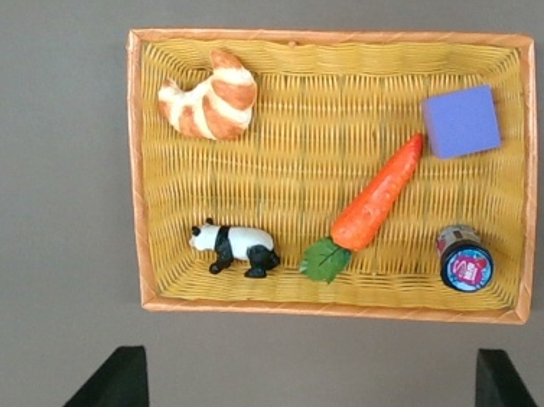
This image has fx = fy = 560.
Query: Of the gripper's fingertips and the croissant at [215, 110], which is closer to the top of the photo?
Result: the croissant at [215, 110]
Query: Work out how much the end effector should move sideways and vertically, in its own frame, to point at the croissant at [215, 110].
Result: 12.2 cm to the left, 8.7 cm up
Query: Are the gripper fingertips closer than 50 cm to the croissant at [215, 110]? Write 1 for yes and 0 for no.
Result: 1
